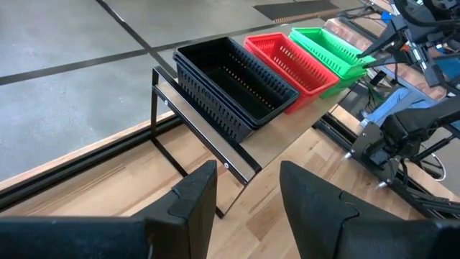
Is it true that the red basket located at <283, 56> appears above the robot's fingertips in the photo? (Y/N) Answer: Y
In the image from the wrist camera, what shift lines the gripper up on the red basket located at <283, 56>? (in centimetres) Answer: Right 9.3 cm; up 3.8 cm
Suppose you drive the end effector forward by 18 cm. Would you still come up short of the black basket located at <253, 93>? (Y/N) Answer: Y
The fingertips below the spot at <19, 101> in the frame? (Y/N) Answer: Y
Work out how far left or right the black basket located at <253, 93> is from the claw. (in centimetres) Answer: Right 2.4 cm
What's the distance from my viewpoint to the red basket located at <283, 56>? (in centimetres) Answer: Roughly 46.7 cm
